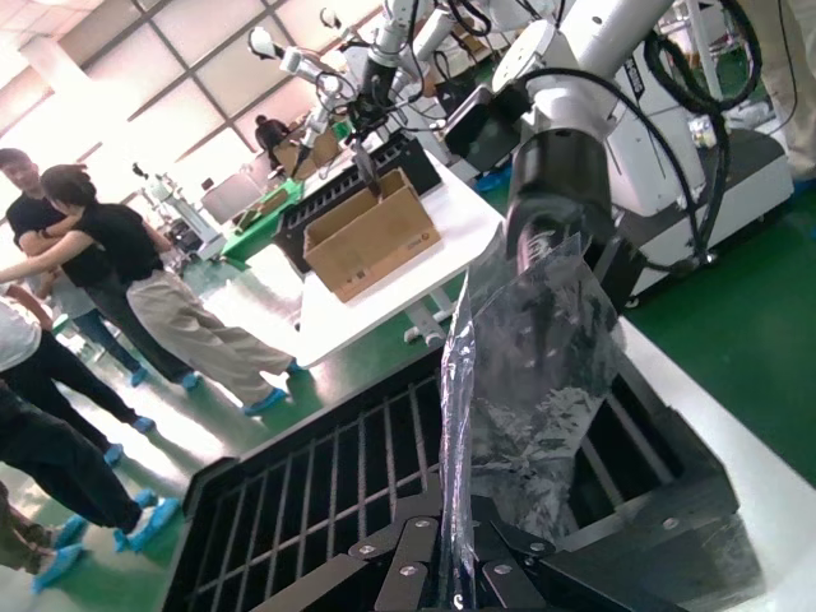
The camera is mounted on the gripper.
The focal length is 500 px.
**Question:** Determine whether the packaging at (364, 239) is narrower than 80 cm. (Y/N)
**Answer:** Y.

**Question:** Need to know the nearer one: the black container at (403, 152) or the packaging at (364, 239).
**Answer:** The packaging.

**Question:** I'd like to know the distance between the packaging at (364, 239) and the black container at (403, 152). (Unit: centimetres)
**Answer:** 46.9 cm.

